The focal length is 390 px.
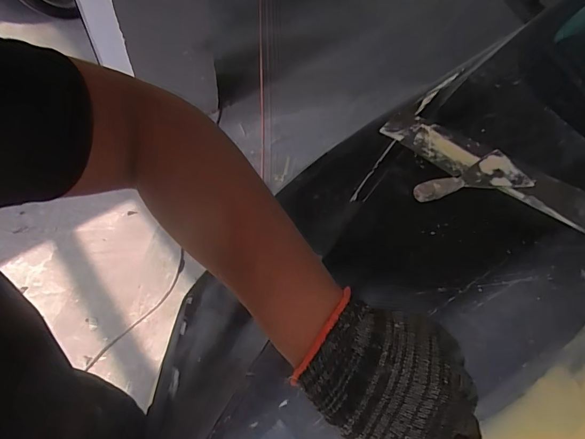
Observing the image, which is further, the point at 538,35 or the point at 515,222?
the point at 538,35

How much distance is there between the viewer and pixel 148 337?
4.717 feet

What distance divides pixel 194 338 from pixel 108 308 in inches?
42.58

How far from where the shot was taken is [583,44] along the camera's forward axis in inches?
36.88

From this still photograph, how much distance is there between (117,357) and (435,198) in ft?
4.249

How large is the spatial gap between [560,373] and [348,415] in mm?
403

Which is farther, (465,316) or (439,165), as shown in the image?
(439,165)

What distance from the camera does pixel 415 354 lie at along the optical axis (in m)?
0.233

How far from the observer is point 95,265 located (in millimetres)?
1581

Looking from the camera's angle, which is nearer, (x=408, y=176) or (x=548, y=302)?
(x=548, y=302)

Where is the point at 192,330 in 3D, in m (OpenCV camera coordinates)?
(-0.149, 0.166, 0.583)

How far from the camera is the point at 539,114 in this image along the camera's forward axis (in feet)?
2.504

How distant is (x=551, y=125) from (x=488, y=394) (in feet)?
1.761

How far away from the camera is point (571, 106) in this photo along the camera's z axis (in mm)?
772

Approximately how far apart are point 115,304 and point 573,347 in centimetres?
144.4

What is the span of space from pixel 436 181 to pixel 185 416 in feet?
1.650

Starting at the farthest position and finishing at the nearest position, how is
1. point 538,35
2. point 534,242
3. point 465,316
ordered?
point 538,35, point 534,242, point 465,316

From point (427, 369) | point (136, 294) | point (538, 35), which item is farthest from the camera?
point (136, 294)

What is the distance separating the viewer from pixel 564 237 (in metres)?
0.601

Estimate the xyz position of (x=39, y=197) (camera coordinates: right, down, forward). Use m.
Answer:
(-0.168, -0.015, 0.260)

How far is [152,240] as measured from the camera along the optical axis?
166.6 centimetres

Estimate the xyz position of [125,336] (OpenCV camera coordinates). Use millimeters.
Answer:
(-618, 433, 1447)

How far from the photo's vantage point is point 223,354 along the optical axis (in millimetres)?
537
